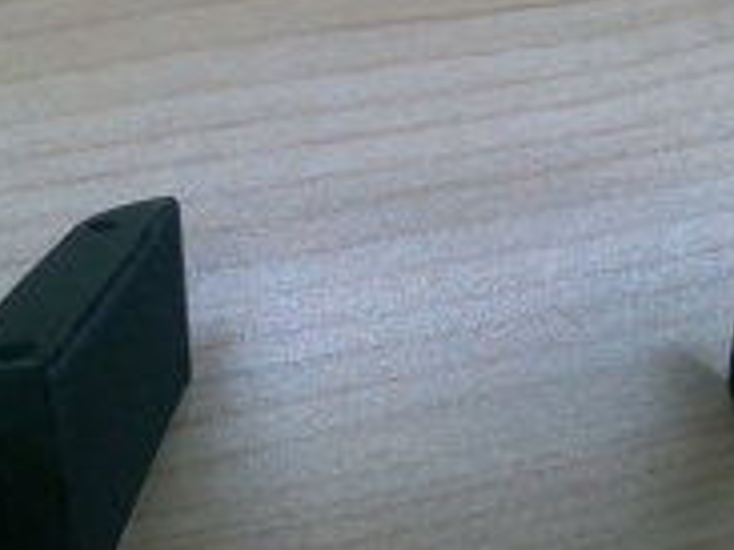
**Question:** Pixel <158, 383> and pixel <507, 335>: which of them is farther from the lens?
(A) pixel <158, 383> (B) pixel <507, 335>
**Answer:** (B)

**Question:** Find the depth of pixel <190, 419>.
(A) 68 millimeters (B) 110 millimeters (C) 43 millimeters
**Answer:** (B)

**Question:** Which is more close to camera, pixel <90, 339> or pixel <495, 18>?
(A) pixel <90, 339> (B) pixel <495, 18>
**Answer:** (A)

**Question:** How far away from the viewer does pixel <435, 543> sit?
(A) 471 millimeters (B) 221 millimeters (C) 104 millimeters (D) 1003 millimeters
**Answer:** (C)

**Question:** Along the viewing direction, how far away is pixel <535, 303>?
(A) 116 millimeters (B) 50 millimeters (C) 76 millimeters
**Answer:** (A)

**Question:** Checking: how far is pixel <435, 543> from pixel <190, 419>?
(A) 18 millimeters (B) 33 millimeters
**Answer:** (B)

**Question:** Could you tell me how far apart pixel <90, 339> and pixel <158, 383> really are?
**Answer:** 17 millimeters

